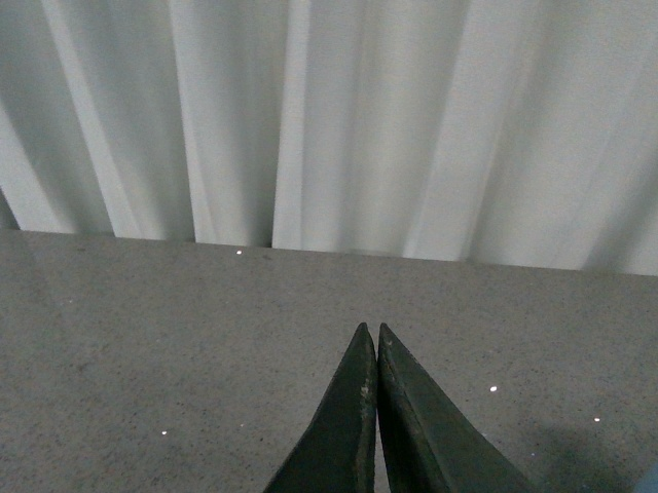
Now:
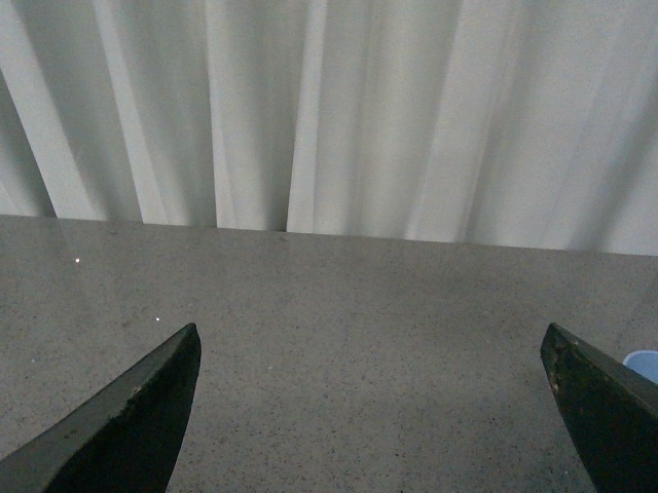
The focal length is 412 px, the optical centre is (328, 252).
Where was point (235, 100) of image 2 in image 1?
[209, 104]
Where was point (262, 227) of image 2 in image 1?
[245, 242]
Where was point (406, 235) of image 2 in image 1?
[404, 253]
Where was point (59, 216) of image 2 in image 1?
[22, 228]
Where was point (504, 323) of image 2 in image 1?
[512, 364]
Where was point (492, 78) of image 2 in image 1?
[505, 81]
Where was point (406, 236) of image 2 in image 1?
[404, 254]
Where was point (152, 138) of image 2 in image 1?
[117, 146]
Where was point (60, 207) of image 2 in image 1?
[23, 219]
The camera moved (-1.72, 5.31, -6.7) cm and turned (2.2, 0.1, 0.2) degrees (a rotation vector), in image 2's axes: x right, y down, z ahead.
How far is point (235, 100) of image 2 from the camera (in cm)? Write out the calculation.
Match in image 1: (209, 104)
Lens distortion: small
With the camera's turn undone = (209, 104) rotated by (-2.2, -0.1, -0.2) degrees = (209, 122)
Parallax in x = 209 − 235 = -26 px
Pixels from centre = 209 − 328 = -119 px
Depth = (focal length × move right − pixels from centre × move ahead) ÷ parallax = (412 × (-1.72) − (-119) × (-6.7)) ÷ (-26) = (-708.64 − 797.3) ÷ (-26) = -1505.94 ÷ (-26) = 57.9 cm
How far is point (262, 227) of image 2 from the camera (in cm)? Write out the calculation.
Match in image 1: (245, 242)
Lens distortion: small
With the camera's turn undone = (245, 242) rotated by (-2.2, -0.1, -0.2) degrees = (244, 258)
Parallax in y = 258 − 227 = 31 px
Pixels from centre = 258 − 252 = 6 px
Depth = (focal length × move down − pixels from centre × move ahead) ÷ parallax = (412 × 5.31 − 6 × (-6.7)) ÷ 31 = (2187.72 − (-40.2)) ÷ 31 = 2227.92 ÷ 31 = 71.9 cm
